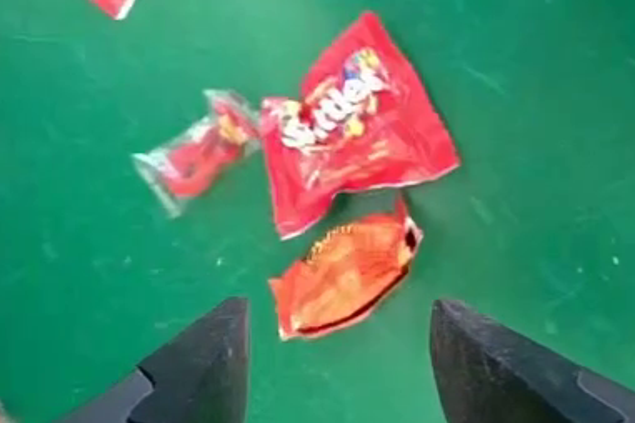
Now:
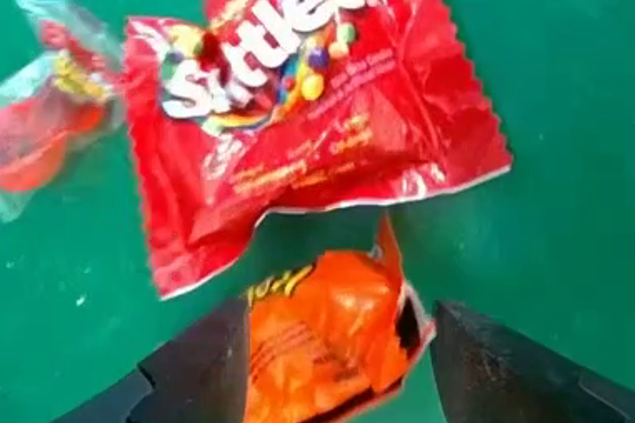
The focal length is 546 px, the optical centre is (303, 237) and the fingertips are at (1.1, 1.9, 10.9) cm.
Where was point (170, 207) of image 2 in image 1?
[286, 192]
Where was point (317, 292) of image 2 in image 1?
[364, 229]
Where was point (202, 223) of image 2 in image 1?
[303, 199]
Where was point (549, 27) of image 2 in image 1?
[475, 96]
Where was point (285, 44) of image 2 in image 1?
[345, 108]
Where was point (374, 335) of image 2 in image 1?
[394, 246]
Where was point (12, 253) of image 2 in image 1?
[177, 235]
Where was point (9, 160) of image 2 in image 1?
[186, 176]
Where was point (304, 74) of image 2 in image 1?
[354, 122]
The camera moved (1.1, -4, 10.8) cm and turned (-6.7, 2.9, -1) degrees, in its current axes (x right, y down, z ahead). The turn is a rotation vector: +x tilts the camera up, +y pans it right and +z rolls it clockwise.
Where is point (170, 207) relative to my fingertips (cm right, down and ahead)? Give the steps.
Match in image 1: (286, 192)
Lens distortion: small
Corrected for the turn = (286, 192) rotated by (6.7, -2.9, 1) degrees = (259, 126)
Disparity in x = 259 - 170 = 89 px
Pixels from centre = 259 - 303 = -44 px
Depth = (focal length * move right - pixels from centre * move ahead) / disparity = (546 * 1.1 - (-44) * 10.8) / 89 = (600.6 - (-475.2)) / 89 = 1075.8 / 89 = 12.1 cm
Right of the camera = (x - centre x) * depth / focal length = (170 - 303) * 12.1 / 546 = -2.9 cm
Down from the camera = (y - centre y) * depth / focal length = (207 - 237) * 12.1 / 546 = -0.7 cm
From the fingertips = (right, down, depth) - fingertips = (-2.9, -0.7, 12.1) - (1.1, 1.9, 10.9) = (-4.0, -2.6, 1.2) cm
Would the fingertips close on that exact spot? no
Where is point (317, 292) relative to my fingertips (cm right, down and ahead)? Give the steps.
Match in image 1: (364, 229)
Lens distortion: small
Corrected for the turn = (364, 229) rotated by (6.7, -2.9, 1) degrees = (337, 166)
Disparity in y = 166 - 292 = -126 px
Pixels from centre = 166 - 237 = -71 px
Depth = (focal length * move down - pixels from centre * move ahead) / disparity = (546 * (-4) - (-71) * 10.8) / (-126) = (-2184 - (-766.8)) / (-126) = -1417.2 / (-126) = 11.2 cm
Right of the camera = (x - centre x) * depth / focal length = (317 - 303) * 11.2 / 546 = 0.3 cm
Down from the camera = (y - centre y) * depth / focal length = (292 - 237) * 11.2 / 546 = 1.1 cm
From the fingertips = (right, down, depth) - fingertips = (0.3, 1.1, 11.2) - (1.1, 1.9, 10.9) = (-0.8, -0.8, 0.3) cm
Would the fingertips close on that exact spot? maybe
